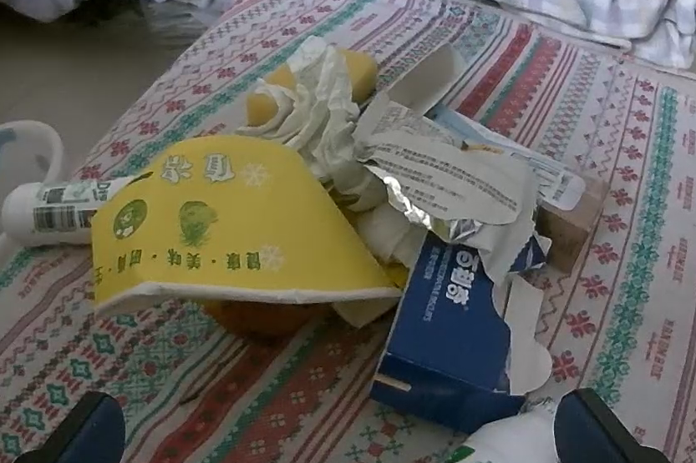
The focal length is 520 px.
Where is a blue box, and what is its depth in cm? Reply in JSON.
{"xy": [444, 363], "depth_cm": 19.4}
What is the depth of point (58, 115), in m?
0.91
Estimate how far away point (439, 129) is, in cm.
25.2
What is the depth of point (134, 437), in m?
0.20
